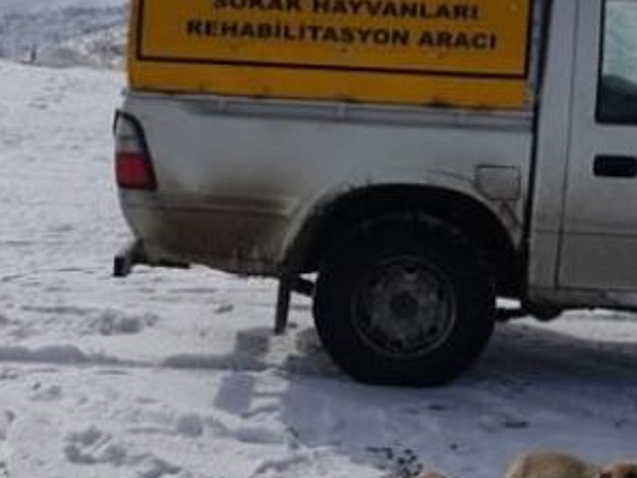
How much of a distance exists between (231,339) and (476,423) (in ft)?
6.30

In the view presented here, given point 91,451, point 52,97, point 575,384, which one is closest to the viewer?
point 91,451

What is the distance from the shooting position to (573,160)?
777 cm

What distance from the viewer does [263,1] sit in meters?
7.93

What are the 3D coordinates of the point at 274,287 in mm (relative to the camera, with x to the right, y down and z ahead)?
(-298, 327, 10580)

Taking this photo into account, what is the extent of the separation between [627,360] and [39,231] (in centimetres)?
512

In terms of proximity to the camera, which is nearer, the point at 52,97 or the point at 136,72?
the point at 136,72

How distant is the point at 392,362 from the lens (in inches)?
315

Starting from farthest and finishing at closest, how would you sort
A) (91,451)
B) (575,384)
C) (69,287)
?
(69,287) > (575,384) > (91,451)

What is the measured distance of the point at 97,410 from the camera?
752 centimetres

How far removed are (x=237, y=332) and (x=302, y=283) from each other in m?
1.04

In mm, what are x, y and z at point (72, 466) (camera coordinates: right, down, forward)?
(-1085, 997, 6823)

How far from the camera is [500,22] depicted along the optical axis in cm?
781

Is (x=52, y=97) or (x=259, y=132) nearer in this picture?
(x=259, y=132)

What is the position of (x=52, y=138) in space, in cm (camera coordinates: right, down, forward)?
(-293, -110, 1732)

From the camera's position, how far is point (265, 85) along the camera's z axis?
792cm

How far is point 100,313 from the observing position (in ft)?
30.7

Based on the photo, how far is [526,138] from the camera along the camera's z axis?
7.78 m

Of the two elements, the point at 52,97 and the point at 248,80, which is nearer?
the point at 248,80

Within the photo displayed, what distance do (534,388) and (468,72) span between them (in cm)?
173

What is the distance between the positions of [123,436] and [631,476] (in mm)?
2695

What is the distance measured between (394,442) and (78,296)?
332cm

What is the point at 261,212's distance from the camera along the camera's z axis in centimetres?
796
